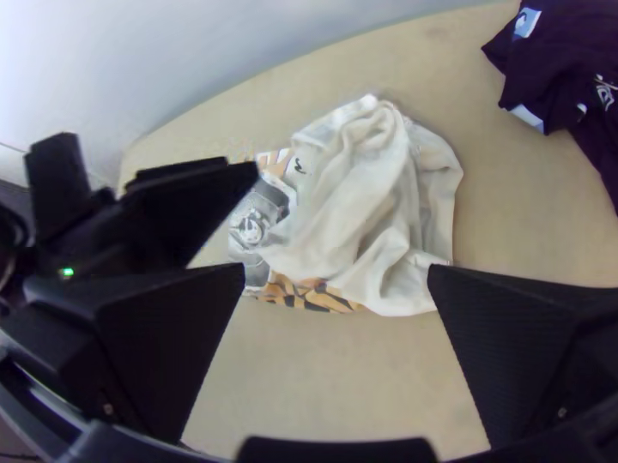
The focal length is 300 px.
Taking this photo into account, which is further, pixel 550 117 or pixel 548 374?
pixel 550 117

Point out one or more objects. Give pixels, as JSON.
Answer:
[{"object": "shirt", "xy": [372, 196]}]

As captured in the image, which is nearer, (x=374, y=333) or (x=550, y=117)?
(x=550, y=117)

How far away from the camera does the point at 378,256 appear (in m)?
0.303

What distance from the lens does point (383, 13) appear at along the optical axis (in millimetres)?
372

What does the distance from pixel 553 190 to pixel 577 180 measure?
34 millimetres

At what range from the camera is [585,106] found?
0.159 m

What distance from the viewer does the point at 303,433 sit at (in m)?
0.352

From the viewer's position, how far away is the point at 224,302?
94 millimetres

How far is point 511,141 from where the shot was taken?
0.257 m

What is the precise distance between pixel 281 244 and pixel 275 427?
0.292 metres

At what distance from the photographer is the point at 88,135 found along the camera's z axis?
2.225 ft

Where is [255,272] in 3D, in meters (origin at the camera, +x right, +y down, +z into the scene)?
(-0.066, 0.051, 0.358)

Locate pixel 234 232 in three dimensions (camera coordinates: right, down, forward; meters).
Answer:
(-0.100, 0.003, 0.389)

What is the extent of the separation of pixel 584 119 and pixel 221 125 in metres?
0.561

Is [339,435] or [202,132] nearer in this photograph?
[339,435]

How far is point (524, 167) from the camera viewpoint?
249 mm

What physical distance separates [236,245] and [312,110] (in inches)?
8.68
